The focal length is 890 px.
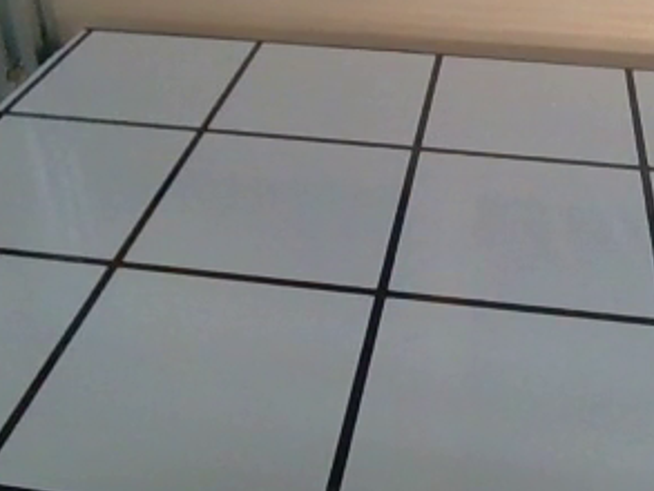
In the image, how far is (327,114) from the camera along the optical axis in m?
0.420

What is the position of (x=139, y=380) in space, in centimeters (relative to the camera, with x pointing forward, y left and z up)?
(28.6, 5.8, -4.2)

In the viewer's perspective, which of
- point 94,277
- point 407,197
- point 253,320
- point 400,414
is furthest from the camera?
point 407,197

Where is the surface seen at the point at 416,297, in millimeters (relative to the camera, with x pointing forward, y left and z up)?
(312, -32, -18)

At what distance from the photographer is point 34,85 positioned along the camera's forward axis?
0.452m

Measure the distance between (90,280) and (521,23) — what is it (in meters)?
0.278

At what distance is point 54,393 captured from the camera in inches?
11.15

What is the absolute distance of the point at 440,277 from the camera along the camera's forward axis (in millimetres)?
321

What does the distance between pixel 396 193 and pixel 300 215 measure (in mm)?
42

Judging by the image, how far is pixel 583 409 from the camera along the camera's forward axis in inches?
10.56

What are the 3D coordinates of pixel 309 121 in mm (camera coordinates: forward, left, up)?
(415, 8, 59)

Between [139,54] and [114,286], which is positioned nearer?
[114,286]

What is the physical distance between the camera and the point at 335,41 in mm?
504

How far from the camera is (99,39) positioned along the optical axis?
49.5 centimetres

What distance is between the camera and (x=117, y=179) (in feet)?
1.249

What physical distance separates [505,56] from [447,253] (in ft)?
0.605

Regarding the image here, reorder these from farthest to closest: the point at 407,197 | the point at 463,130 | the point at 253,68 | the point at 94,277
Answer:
the point at 253,68
the point at 463,130
the point at 407,197
the point at 94,277

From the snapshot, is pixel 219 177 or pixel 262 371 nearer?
pixel 262 371

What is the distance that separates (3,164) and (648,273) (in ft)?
0.897

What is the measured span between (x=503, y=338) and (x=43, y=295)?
0.162 m

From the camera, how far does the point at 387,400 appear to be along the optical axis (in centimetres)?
27.4

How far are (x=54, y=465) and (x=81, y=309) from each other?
68 millimetres

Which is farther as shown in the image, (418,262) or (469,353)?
(418,262)
